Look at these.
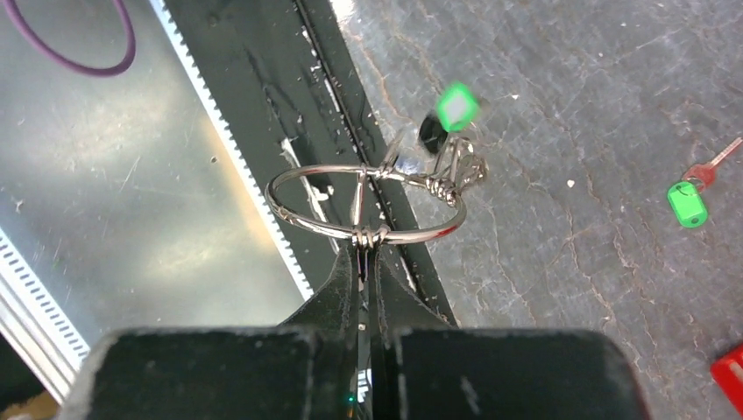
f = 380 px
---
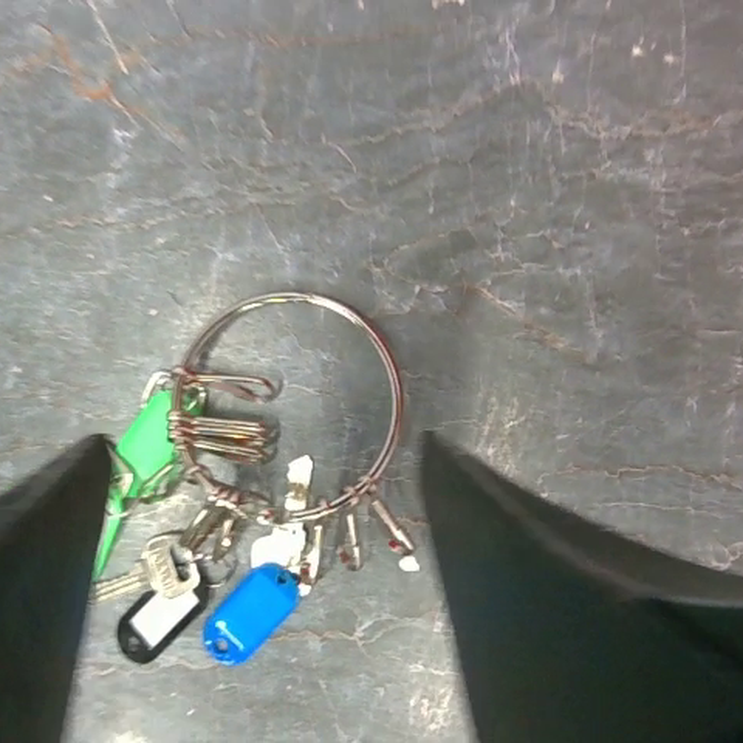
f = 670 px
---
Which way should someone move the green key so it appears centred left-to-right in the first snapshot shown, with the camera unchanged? left
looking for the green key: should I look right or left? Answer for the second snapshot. left
